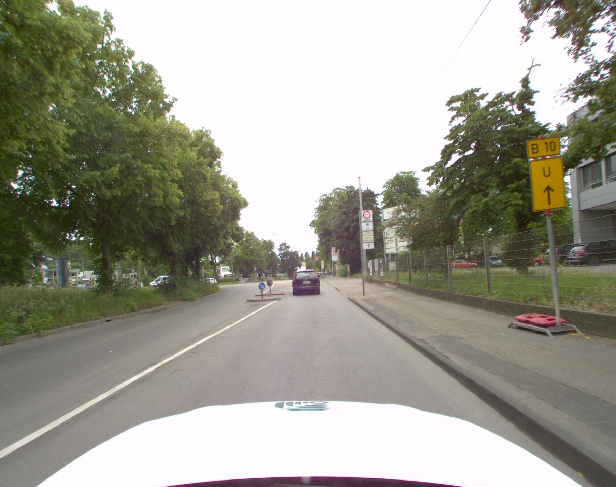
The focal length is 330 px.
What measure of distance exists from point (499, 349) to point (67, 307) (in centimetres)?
1330

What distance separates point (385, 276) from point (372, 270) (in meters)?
4.42

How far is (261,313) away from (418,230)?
311 inches

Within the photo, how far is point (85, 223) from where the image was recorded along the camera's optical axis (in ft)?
46.8

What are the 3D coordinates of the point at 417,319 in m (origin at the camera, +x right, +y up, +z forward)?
(2.97, -2.07, 8.96)

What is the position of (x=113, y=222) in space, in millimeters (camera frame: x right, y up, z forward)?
(-9502, 974, 16016)

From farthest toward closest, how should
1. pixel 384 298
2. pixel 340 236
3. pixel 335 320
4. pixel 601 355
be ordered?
1. pixel 340 236
2. pixel 384 298
3. pixel 335 320
4. pixel 601 355

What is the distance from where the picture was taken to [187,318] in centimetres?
1228

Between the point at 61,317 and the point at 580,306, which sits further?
the point at 61,317

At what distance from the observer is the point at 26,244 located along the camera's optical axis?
14579 mm

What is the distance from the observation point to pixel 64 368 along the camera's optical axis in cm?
559

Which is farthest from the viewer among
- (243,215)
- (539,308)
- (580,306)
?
(243,215)

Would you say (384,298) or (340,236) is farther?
(340,236)

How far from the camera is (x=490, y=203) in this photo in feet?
41.4

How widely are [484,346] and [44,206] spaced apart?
1674 cm

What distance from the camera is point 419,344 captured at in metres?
6.26

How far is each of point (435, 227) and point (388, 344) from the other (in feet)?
31.8

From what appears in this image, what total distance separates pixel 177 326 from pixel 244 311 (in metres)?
3.68

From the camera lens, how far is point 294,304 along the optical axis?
614 inches

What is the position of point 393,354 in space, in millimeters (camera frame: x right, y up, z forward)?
(1575, -2025, 5997)

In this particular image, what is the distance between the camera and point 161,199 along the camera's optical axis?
588 inches

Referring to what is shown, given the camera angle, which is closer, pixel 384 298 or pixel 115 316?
pixel 115 316

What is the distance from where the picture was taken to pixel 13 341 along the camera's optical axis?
27.4 ft
